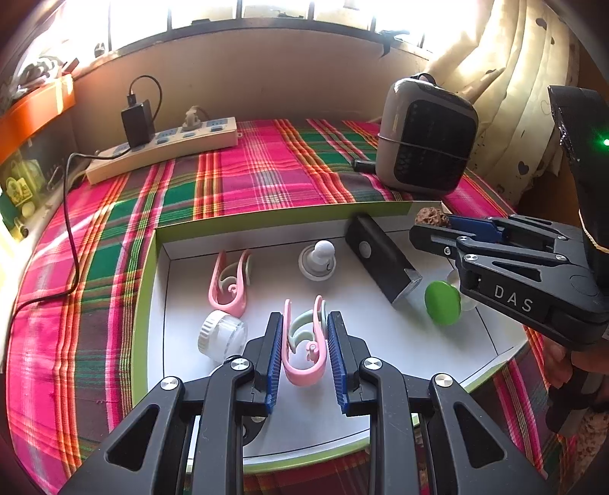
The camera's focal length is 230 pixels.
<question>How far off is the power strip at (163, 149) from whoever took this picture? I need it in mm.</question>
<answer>265 mm.</answer>
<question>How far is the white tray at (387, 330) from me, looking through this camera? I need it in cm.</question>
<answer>14.0 cm.</answer>
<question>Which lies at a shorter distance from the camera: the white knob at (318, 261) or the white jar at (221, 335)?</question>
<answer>The white jar.</answer>
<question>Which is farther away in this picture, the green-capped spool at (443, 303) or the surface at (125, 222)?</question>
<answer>The surface at (125, 222).</answer>
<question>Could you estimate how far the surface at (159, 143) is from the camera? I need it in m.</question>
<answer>0.263 m.</answer>
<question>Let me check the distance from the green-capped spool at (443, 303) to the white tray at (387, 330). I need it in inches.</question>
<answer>1.7 in.</answer>
